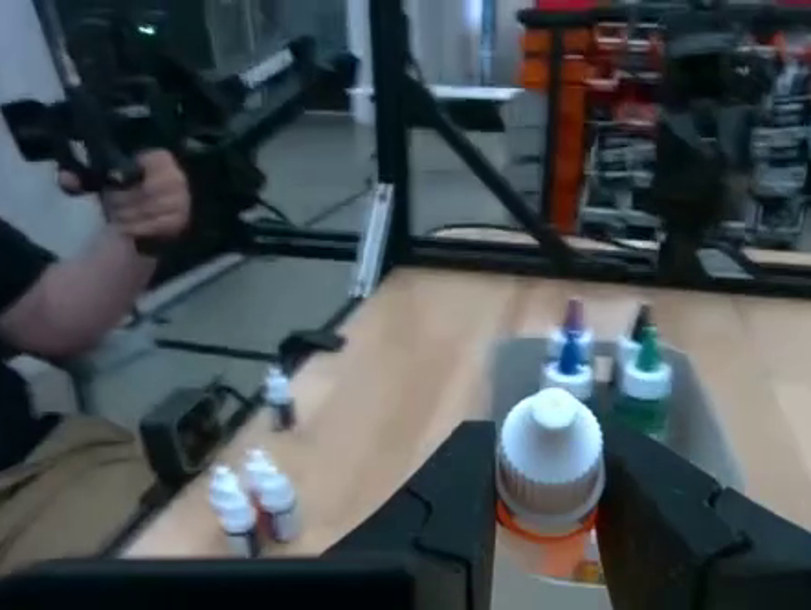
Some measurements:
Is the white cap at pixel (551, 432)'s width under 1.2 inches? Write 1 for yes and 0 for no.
1
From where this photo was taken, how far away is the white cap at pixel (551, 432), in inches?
3.4 inches
